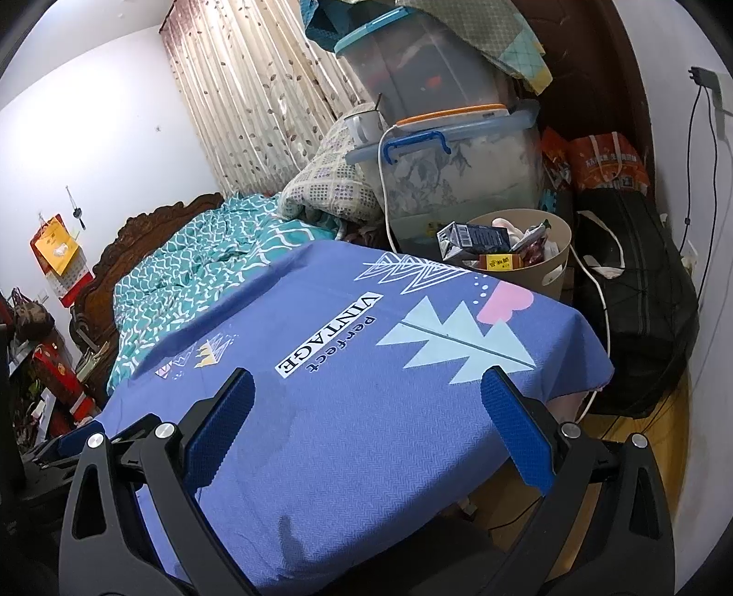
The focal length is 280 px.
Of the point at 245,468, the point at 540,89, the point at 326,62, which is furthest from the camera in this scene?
the point at 326,62

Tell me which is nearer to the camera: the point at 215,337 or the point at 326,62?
the point at 215,337

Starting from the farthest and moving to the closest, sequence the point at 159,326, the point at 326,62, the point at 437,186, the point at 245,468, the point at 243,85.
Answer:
the point at 243,85, the point at 326,62, the point at 159,326, the point at 437,186, the point at 245,468

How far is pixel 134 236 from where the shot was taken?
5.576 ft

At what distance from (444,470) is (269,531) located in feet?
0.496

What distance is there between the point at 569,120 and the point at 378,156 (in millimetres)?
964

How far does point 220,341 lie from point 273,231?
54.3 cm

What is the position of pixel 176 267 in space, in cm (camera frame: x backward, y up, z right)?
(-159.6, 20.0, -127.5)

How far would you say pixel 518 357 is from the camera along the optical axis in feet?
0.725

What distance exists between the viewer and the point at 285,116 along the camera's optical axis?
1.448 m

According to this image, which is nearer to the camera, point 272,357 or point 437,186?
point 272,357

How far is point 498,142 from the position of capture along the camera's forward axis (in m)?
0.455

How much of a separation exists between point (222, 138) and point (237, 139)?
0.259 meters

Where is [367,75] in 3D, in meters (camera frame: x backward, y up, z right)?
(-0.537, 0.542, 0.002)

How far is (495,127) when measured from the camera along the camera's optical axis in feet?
1.419

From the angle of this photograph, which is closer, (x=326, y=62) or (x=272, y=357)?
(x=272, y=357)

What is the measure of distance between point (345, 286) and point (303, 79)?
142.3 centimetres

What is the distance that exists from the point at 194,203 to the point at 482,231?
2.517 metres

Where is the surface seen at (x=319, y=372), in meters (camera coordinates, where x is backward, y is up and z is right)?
(-0.314, -0.085, -0.054)

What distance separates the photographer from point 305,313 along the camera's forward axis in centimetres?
45.3

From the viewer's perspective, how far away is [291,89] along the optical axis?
4.228 feet

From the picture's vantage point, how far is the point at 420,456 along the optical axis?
0.615 ft

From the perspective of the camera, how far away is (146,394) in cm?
44.6
